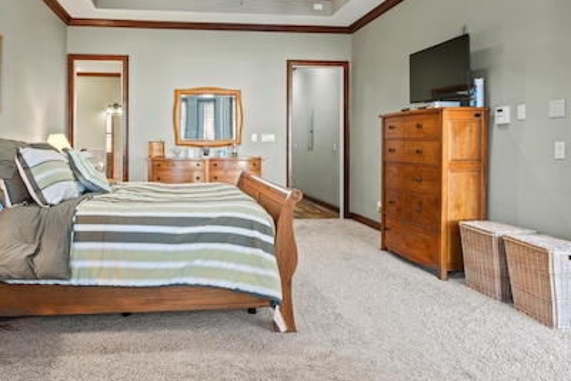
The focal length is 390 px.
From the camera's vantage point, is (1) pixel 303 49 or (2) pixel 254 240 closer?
(2) pixel 254 240

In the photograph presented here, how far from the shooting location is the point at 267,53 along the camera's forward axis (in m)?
5.61

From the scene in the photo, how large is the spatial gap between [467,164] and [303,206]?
396 cm

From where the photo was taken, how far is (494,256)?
3062 mm

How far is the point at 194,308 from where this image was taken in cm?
228

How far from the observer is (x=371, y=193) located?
5.48 meters

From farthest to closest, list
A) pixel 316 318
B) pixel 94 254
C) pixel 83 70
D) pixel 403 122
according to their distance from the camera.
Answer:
pixel 83 70 > pixel 403 122 > pixel 316 318 > pixel 94 254

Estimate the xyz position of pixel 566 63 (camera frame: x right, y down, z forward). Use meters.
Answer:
(1.79, -0.85, 2.86)

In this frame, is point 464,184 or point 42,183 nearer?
point 42,183

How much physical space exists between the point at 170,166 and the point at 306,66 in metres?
2.48

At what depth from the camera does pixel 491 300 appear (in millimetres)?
3107

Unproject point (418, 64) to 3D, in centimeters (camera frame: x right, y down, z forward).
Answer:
(128, -126, 407)

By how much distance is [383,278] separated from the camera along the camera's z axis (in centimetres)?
346

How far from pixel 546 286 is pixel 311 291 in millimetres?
1391

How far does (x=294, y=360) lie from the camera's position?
2.10 metres

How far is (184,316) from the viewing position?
8.17ft

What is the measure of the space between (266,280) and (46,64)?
377 cm

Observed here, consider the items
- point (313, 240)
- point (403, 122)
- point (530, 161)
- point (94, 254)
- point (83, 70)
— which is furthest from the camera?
point (83, 70)

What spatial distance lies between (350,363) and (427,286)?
1427 millimetres

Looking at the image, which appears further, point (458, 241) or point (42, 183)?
point (458, 241)

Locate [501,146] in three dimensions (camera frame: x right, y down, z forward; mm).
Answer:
(1644, -370, 3397)

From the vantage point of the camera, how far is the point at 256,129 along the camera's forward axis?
571 centimetres

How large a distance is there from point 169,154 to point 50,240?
3561 mm
